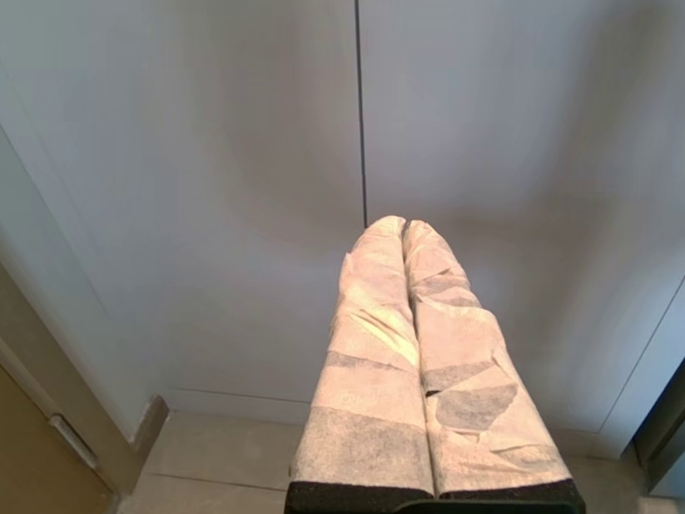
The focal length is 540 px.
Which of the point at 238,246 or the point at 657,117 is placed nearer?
the point at 657,117

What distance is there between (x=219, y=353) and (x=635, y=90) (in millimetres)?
843

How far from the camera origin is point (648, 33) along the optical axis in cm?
55.8

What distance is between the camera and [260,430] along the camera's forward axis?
49.20 inches

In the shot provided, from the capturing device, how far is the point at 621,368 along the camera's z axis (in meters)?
0.94

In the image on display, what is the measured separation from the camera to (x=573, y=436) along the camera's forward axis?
1.12 m

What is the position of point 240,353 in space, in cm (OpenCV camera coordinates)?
(-20.2, 19.1, 108.1)

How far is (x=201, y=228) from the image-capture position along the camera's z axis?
84.7 centimetres

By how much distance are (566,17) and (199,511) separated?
3.594 feet

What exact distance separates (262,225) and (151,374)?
0.55 metres

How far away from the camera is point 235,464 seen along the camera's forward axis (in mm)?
1193

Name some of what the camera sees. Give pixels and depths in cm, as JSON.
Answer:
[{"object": "cabinet doors", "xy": [354, 128], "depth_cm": 68.7}]

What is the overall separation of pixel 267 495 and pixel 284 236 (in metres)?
0.62

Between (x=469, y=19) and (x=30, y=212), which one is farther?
(x=30, y=212)

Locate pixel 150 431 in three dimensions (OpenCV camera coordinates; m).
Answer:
(-0.431, 0.392, 1.220)

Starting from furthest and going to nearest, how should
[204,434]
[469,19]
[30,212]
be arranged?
[204,434]
[30,212]
[469,19]

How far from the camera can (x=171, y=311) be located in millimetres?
1010

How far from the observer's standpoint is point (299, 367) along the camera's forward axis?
1.09 meters
